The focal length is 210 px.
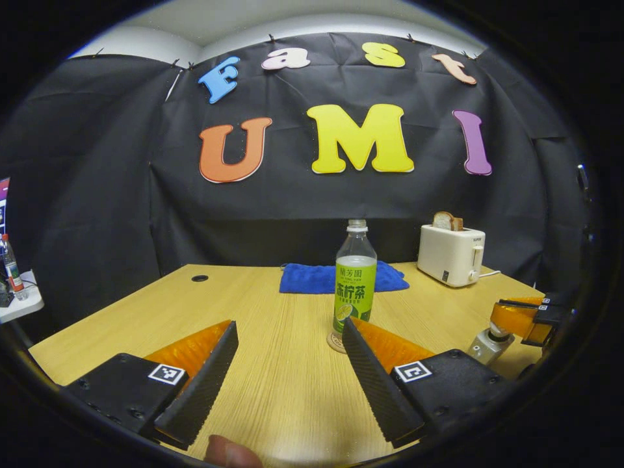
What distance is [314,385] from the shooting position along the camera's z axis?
0.18 metres

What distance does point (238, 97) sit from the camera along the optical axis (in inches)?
25.70

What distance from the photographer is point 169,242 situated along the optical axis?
703 millimetres

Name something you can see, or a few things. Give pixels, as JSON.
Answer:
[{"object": "small white shelf", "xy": [18, 305]}]

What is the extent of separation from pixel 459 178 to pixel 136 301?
1.07 m

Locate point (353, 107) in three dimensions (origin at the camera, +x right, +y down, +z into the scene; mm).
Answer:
(160, -495, 587)

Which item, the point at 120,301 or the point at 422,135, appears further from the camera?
the point at 422,135

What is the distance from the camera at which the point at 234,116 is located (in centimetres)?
65.5

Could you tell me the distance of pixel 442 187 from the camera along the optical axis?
0.60 metres

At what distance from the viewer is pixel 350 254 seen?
27.5 cm

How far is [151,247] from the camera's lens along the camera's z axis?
2.198 ft

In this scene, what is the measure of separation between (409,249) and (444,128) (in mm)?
548

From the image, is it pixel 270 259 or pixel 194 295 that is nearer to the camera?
pixel 194 295

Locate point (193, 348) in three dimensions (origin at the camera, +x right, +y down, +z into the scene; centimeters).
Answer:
(-6.5, 7.4, 8.7)

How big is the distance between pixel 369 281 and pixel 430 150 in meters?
0.62

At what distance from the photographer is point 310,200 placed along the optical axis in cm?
62.9

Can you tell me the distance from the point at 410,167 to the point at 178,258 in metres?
0.94
